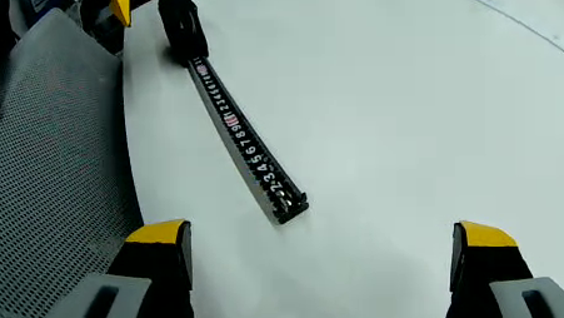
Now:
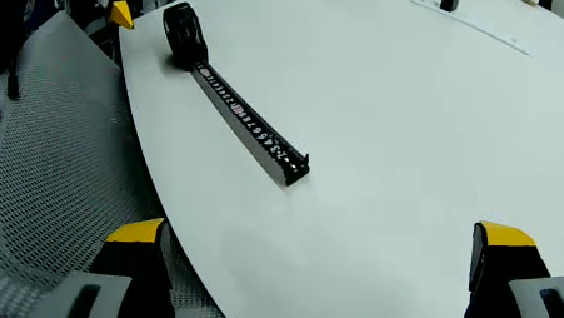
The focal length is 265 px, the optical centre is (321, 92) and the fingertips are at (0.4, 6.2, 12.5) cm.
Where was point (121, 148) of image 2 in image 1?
[113, 165]
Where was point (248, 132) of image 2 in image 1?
[239, 152]
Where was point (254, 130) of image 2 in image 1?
[247, 150]
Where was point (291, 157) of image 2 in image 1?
[287, 190]
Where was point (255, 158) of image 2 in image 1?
[246, 183]
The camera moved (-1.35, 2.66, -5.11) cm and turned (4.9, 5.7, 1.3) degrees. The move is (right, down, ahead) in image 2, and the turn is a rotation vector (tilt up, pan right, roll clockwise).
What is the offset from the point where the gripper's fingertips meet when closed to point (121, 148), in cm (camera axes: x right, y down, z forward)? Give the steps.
Match in image 1: (113, 165)
Lens distortion: too large to triangulate
Estimated depth ≈ 23.5 cm
Right of the camera ≈ -22.8 cm
Down from the camera ≈ 6.3 cm
From the fingertips = (right, down, depth) - fingertips = (-22.8, 6.3, 23.5) - (0.4, 6.2, 12.5) = (-23.2, 0.1, 11.0) cm
If I closed now, would that point be between the fingertips? no
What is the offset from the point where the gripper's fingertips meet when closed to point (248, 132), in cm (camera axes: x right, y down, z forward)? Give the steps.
Match in image 1: (239, 152)
Lens distortion: small
With the camera's turn undone = (239, 152) rotated by (-4.9, -5.7, -1.3) degrees = (208, 181)
Shift in y = 181 - 132 = 49 px
Pixels from centre = 181 - 92 = 89 px
Depth = (focal length * move down - pixels from centre * move ahead) / shift = (265 * 2.66 - 89 * (-5.11)) / 49 = (704.9 - (-454.79)) / 49 = 1159.69 / 49 = 23.7 cm
Right of the camera ≈ -6.8 cm
Down from the camera ≈ 3.6 cm
From the fingertips = (right, down, depth) - fingertips = (-6.8, 3.6, 23.7) - (0.4, 6.2, 12.5) = (-7.2, -2.6, 11.2) cm
If I closed now, would that point be between the fingertips? no
